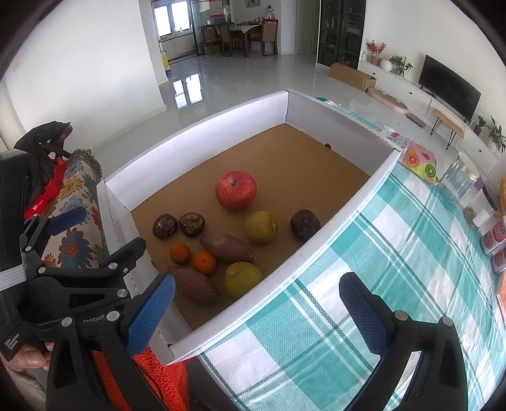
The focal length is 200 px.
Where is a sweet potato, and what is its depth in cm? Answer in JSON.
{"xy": [192, 283], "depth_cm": 23.4}
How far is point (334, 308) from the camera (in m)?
0.24
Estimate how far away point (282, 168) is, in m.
0.38
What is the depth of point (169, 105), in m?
1.78
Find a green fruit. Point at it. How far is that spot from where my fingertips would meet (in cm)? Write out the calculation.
Where the fingertips would meet: at (257, 271), depth ~ 12.9 cm
Green fruit: at (241, 276), depth ~ 22.7 cm
Ahead = object depth - fingertip depth = 22.7 - 12.9 = 9.8 cm
Right of the fingertips ~ -1.9 cm
Down from the fingertips ~ 3.4 cm
Straight-line distance = sqrt(ahead**2 + right**2 + down**2) = sqrt(9.8**2 + (-1.9)**2 + 3.4**2) = 10.5 cm
